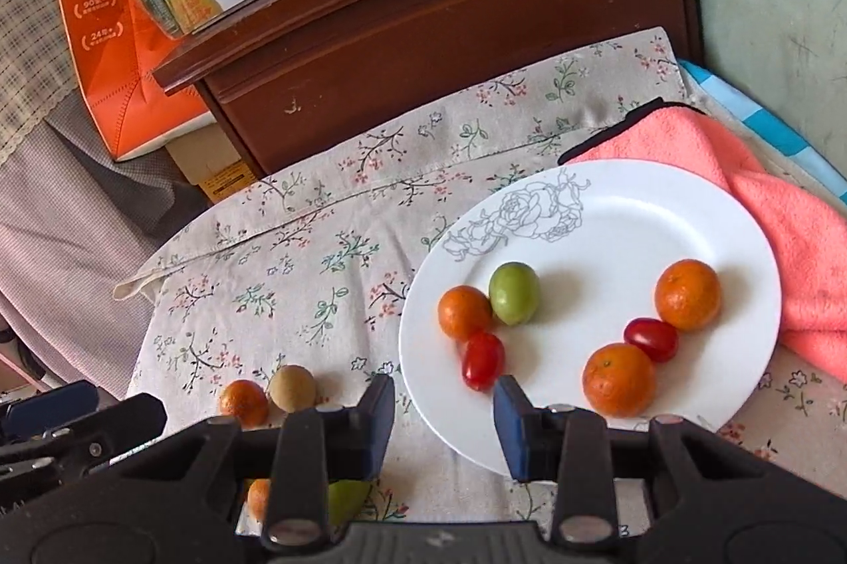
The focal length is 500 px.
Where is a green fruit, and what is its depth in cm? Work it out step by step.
Position in the image: (514, 291)
Edges: (508, 262), (521, 324)
Size in the image = √((521 − 508)² + (324 − 262)²) = 63 px
Real size ≈ 3.3 cm
Distance from the camera = focal length × real size ÷ size in the image = 500 × 3.3 ÷ 63 = 26.2 cm
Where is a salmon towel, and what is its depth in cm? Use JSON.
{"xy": [846, 302], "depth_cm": 17.0}
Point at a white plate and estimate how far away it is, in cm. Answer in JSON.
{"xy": [613, 236], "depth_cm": 27.1}
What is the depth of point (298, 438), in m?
0.083
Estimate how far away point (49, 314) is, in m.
0.517
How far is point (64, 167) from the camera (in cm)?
45.3
